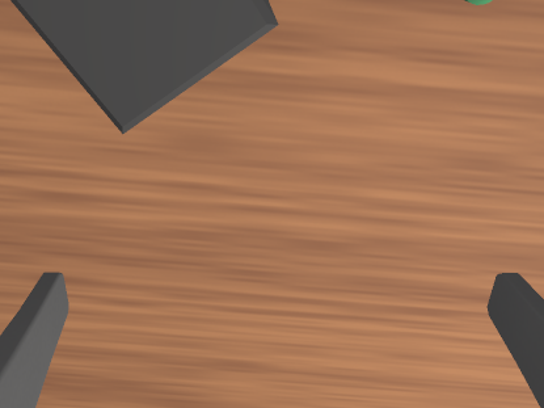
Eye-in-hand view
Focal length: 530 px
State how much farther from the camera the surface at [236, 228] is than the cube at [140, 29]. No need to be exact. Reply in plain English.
Roughly 6 centimetres farther from the camera.
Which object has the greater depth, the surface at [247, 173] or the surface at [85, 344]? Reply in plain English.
The surface at [85, 344] is farther.
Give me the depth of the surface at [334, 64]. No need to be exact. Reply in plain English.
Close to 13 centimetres.
